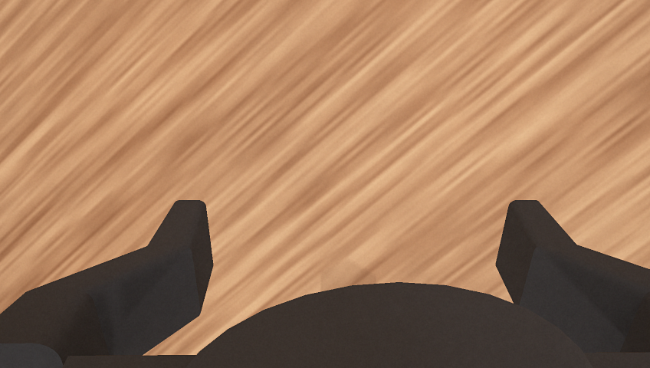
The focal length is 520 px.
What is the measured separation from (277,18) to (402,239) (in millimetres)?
87

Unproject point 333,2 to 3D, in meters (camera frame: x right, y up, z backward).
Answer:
(0.003, 0.061, -0.176)

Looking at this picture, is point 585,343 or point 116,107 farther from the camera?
point 116,107

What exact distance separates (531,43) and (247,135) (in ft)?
0.323

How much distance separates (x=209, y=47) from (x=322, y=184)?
0.063 meters

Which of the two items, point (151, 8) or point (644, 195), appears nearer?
point (644, 195)

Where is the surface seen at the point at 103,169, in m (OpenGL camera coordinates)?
(-0.082, 0.006, -0.195)

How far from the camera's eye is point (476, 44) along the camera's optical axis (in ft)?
0.555

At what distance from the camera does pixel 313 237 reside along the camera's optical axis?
0.183 meters

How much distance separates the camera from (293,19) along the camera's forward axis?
0.179 m

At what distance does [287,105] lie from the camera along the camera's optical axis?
0.182m

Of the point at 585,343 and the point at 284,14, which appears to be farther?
the point at 284,14

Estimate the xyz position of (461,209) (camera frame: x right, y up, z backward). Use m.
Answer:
(0.045, -0.009, -0.174)

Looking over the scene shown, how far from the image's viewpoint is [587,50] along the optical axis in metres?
0.164

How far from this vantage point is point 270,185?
185 millimetres

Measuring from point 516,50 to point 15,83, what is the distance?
181 mm

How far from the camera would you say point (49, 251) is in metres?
0.202

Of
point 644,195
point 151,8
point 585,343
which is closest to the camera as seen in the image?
point 585,343

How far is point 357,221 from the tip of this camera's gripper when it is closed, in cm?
5.6

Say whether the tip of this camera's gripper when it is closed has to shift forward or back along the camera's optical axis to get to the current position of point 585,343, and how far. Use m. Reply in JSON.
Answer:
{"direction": "back", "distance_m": 0.019}

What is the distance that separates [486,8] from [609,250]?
8.7cm

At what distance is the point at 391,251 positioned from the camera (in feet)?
0.588

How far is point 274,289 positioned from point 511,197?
0.087 metres

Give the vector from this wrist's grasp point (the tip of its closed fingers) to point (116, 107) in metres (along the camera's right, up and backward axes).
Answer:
(-0.084, 0.040, -0.068)

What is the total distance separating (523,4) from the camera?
16.6 centimetres

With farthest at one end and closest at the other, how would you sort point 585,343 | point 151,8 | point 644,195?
point 151,8 > point 644,195 > point 585,343

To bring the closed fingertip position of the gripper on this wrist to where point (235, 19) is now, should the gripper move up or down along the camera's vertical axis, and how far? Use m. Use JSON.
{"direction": "up", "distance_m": 0.070}
